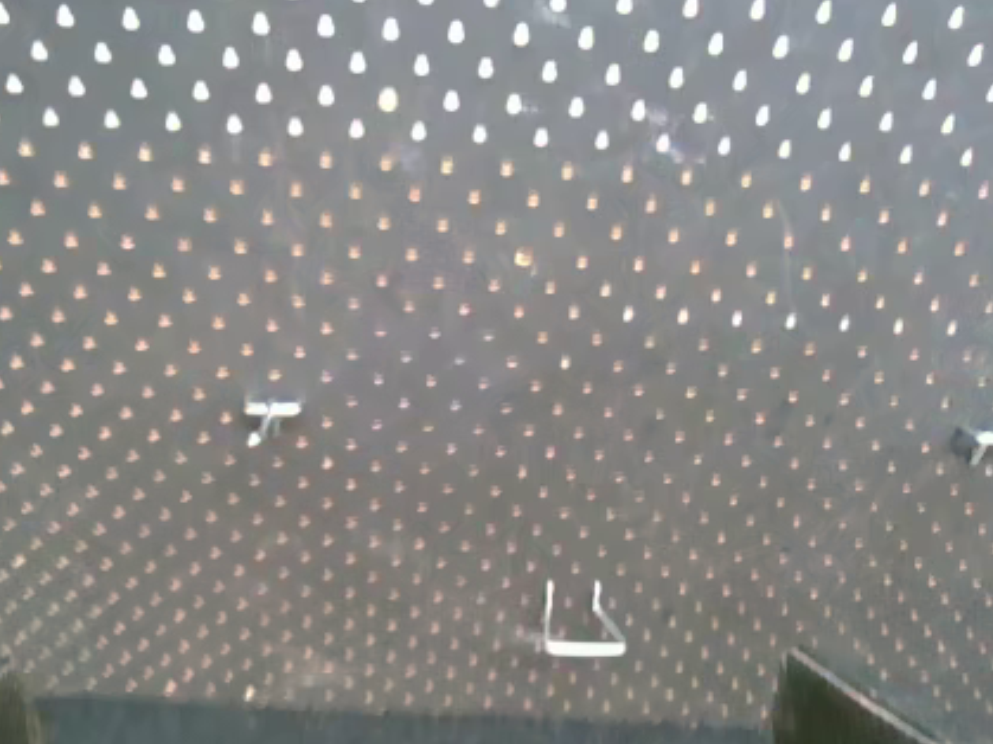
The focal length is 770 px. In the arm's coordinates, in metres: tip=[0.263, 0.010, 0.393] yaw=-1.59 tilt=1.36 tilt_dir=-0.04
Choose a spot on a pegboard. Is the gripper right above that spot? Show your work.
Pegboard: at (641, 249)
Where the gripper would land: below the image
Gap right in the image ~ 0.103 m
Gap up in the image ~ 0.266 m
Image right, in the arm's axes = (cos(yaw), sin(yaw)) = (cos(-1.59), sin(-1.59)) = (-0.019, -1.000)
Image up, in the arm's axes = (-sin(yaw), cos(yaw)) = (1.000, -0.019)
Move = gap right * image right + gap up * image up = 0.103 * (-0.019, -1.000) + 0.266 * (1.000, -0.019) = (0.264, -0.108) m
Target = tip + move = (0.263, 0.010) + (0.264, -0.108) = (0.527, -0.098) m
Distance to move = sqrt(0.264**2 + (-0.108)**2) = 0.285 m
Lined up (within 0.02 m)? 0.285 >= 0.02, so no
